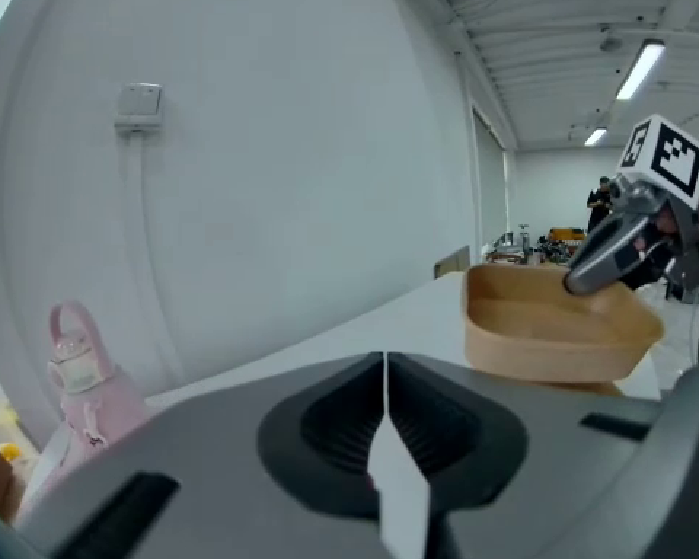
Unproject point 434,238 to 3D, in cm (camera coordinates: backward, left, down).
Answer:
(-105.1, -43.5, -20.9)

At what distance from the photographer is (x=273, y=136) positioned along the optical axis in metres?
0.442

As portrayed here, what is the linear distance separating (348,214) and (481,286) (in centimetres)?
50.0

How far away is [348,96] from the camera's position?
1.819 ft

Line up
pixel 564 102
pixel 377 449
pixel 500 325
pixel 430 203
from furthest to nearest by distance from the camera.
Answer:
pixel 564 102, pixel 430 203, pixel 377 449, pixel 500 325

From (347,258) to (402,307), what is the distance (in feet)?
0.716

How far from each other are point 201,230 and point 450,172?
4.305 feet

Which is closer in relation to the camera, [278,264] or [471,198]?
[278,264]

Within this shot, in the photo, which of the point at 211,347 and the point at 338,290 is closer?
the point at 211,347

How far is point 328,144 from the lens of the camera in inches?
21.46

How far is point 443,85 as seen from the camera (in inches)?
39.66

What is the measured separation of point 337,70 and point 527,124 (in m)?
4.323

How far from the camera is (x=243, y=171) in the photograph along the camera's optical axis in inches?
16.56

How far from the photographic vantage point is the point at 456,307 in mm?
533

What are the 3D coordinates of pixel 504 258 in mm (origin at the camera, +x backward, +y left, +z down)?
(-1965, -1638, -187)

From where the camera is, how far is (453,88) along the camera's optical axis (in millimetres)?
1128

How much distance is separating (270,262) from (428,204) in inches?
31.92

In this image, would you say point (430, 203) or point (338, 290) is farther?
point (430, 203)

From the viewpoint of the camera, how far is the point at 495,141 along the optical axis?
292.9cm

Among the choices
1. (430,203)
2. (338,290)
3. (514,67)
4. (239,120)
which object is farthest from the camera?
(514,67)

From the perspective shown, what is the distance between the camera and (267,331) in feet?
1.662

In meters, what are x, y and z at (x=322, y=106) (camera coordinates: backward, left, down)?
(-0.507, 0.093, -0.478)

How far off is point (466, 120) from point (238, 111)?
5.765 feet
